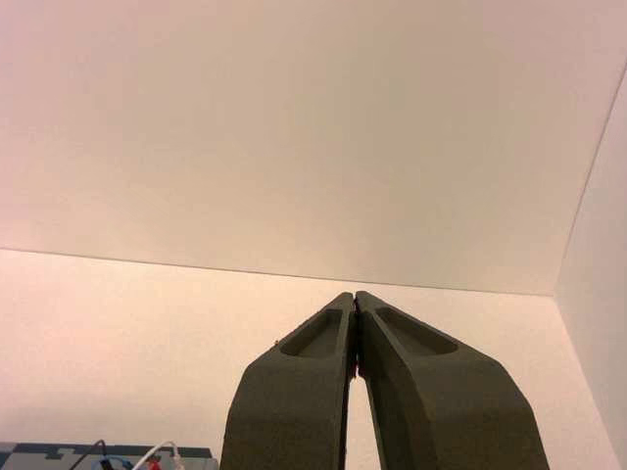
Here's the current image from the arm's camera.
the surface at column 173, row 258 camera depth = 32.0 inches.
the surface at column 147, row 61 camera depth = 24.3 inches.
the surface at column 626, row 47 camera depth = 19.7 inches.
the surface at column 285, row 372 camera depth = 3.3 inches.
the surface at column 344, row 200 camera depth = 26.7 inches.
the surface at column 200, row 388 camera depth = 22.8 inches.
